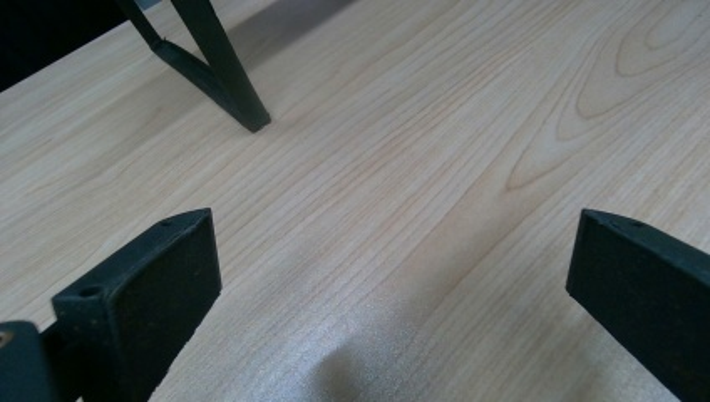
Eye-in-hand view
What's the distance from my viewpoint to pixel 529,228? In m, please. 0.117 m
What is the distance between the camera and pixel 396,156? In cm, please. 15.5 cm
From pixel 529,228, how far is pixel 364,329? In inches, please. 2.4 in
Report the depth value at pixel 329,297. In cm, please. 12.3 cm
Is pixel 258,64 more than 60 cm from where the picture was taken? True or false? False
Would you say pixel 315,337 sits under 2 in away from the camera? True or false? False
